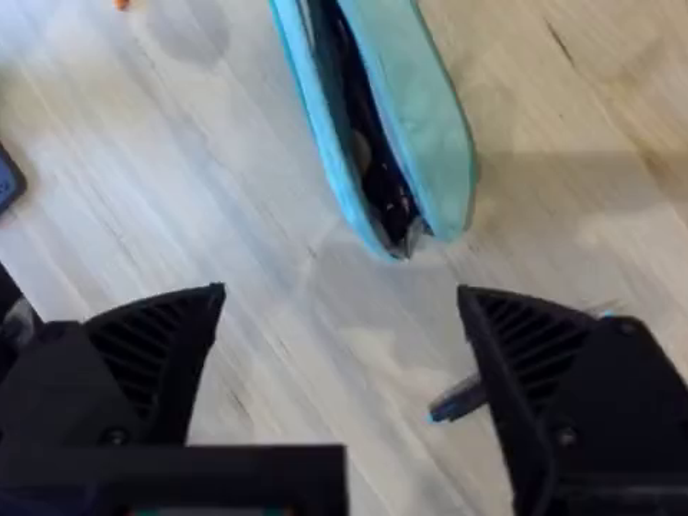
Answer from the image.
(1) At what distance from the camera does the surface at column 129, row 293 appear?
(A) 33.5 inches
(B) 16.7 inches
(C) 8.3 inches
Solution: (B)
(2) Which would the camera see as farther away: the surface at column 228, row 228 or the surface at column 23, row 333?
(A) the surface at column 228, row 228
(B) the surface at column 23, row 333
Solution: (B)
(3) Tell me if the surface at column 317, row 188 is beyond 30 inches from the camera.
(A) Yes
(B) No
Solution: (B)
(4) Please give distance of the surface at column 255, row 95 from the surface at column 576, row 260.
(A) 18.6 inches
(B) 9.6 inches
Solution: (B)
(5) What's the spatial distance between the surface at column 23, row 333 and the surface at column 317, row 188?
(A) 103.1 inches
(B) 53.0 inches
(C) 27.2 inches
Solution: (B)
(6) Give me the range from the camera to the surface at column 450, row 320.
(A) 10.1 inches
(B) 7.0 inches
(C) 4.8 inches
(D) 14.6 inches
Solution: (D)
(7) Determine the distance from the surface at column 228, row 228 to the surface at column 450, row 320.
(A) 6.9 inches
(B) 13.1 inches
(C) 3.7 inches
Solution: (A)
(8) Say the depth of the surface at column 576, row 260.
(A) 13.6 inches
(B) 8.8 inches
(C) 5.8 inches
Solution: (A)
